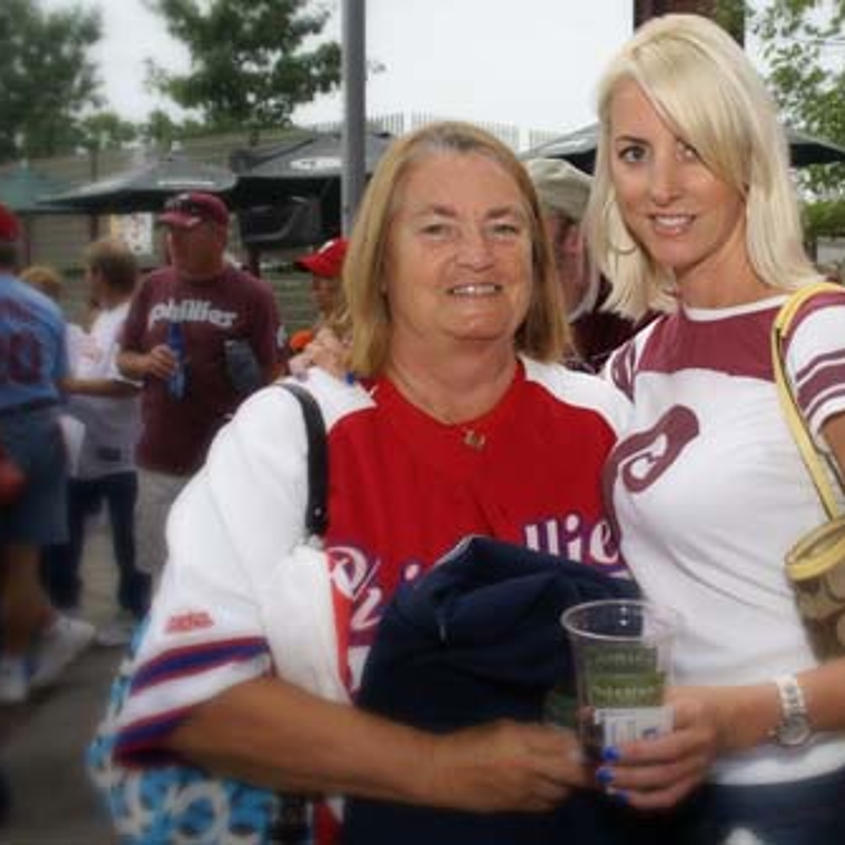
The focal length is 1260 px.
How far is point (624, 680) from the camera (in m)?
0.950
